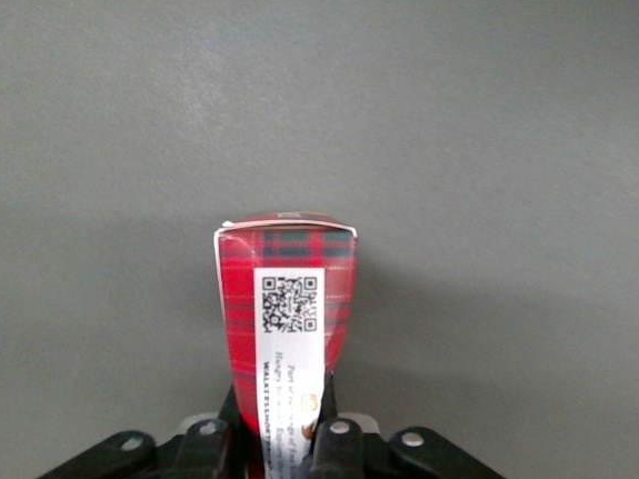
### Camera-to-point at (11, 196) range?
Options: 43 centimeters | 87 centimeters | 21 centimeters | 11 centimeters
21 centimeters

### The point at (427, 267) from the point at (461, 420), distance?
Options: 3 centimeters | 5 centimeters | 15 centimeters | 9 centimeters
9 centimeters

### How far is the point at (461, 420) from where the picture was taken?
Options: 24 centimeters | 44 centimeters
24 centimeters

